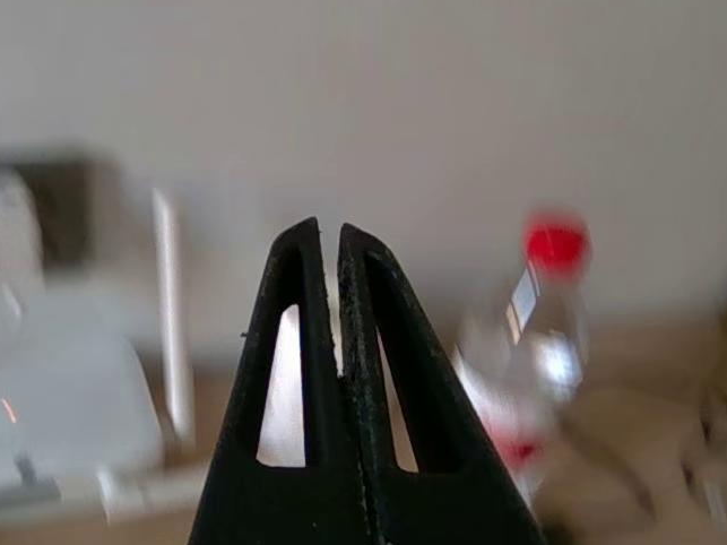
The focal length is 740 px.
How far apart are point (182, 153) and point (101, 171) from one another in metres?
0.06

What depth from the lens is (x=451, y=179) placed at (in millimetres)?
586

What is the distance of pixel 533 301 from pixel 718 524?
245 mm

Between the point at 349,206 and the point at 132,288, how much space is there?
0.569 ft

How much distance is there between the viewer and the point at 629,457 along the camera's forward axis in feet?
1.89

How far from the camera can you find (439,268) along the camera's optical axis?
0.62 metres

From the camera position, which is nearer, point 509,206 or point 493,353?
point 493,353

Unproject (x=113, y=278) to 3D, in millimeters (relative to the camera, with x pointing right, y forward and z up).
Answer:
(-180, 510, -4)

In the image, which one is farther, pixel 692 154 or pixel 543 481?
pixel 692 154

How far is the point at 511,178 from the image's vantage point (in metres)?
0.61

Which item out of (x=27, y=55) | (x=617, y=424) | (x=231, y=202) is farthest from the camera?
(x=617, y=424)

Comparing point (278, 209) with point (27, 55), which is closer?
point (27, 55)

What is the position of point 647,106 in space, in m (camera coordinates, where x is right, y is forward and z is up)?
(0.227, 0.630, 0.134)

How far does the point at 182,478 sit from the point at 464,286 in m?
0.29

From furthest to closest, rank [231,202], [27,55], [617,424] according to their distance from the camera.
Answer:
[617,424]
[231,202]
[27,55]

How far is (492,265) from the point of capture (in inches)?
25.48

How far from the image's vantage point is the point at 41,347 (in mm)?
512

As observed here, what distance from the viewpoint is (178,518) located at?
0.46 meters

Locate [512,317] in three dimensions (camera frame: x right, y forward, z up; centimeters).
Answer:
(8.0, 41.6, -2.4)

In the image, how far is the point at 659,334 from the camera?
2.407 ft

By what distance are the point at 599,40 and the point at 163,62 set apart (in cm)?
33.0

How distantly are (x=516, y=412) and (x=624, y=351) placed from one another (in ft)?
1.00

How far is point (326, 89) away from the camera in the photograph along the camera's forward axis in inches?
20.01
